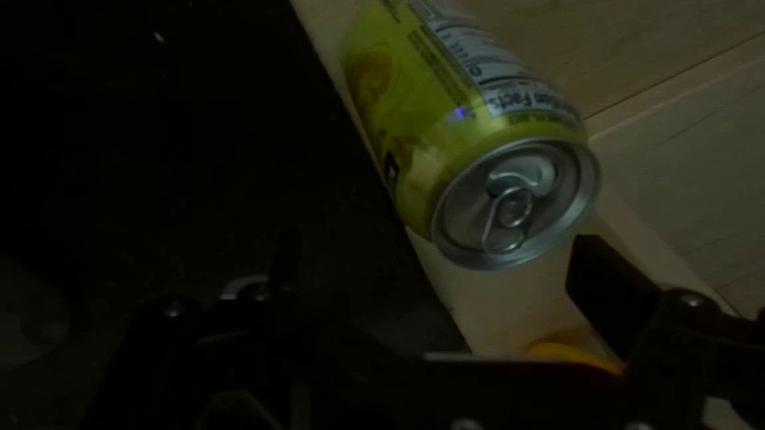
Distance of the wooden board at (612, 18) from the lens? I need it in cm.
approx. 25.2 cm
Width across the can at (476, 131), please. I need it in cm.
approx. 6.0 cm
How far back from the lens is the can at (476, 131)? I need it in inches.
approx. 5.5 in
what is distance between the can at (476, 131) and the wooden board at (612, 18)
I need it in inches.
approx. 6.6 in
